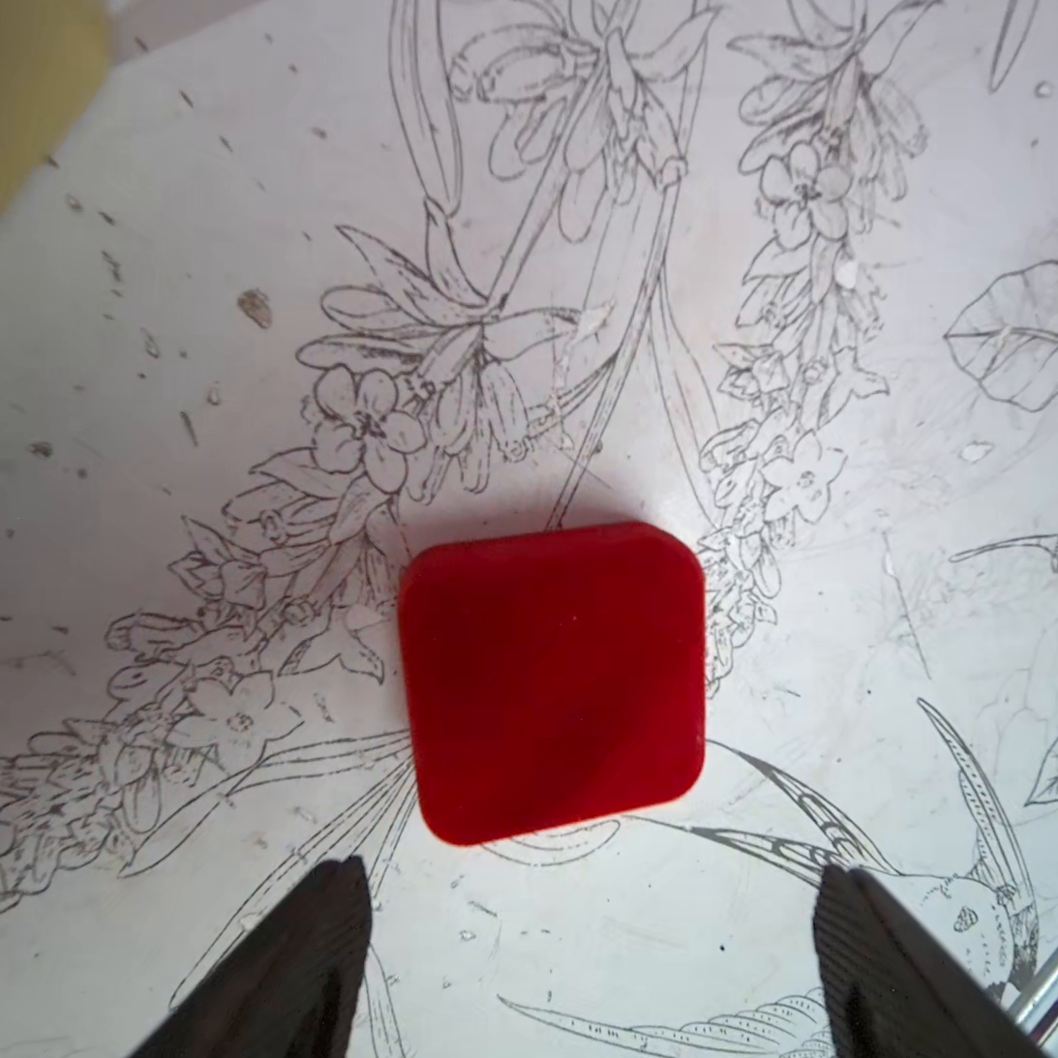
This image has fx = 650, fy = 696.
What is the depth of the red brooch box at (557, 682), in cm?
12.1
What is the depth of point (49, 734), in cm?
12.2
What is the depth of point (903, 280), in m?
0.15
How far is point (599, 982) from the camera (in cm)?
16.8
